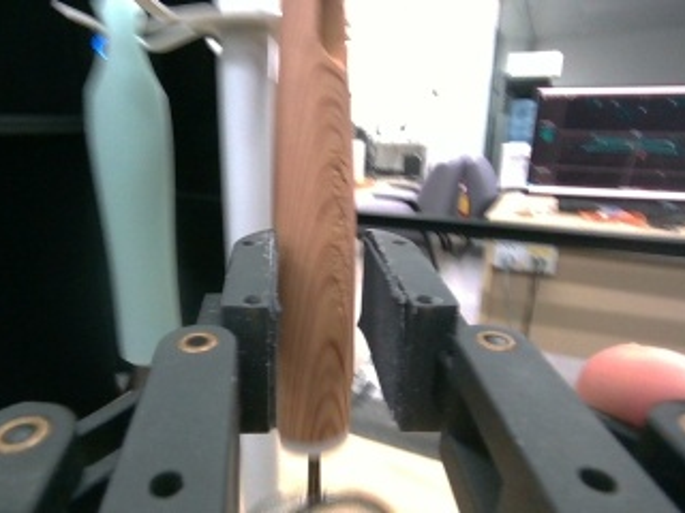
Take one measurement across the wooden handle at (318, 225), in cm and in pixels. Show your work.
Physical size ≈ 1.8 cm
Edges: (275, 225), (356, 225)
Size in pixels = 356 − 275 = 81 px
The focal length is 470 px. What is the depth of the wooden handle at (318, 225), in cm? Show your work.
Depth = focal length × physical size ÷ size in pixels = 470 × 1.8 ÷ 81 = 10.4 cm
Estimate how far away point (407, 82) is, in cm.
462.5
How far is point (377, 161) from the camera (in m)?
4.924
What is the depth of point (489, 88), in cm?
428.0
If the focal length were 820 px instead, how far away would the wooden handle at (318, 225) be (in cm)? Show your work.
Depth = focal length × physical size ÷ size in pixels = 820 × 1.8 ÷ 81 = 18.2 cm
